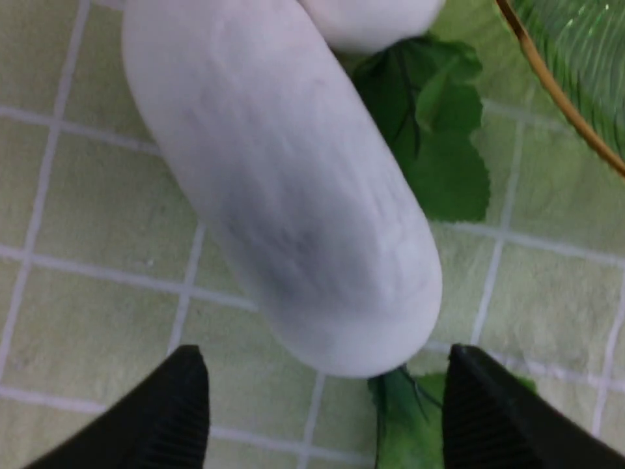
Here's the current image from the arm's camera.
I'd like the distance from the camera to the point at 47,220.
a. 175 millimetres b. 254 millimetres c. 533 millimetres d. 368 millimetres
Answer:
a
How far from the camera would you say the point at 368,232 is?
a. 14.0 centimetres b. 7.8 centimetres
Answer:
a
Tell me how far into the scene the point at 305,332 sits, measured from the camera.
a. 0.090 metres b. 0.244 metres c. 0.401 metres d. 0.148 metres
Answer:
d
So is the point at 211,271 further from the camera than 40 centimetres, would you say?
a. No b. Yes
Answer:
a
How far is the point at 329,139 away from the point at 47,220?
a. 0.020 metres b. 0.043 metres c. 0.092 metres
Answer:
c
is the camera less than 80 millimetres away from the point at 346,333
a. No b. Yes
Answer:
a
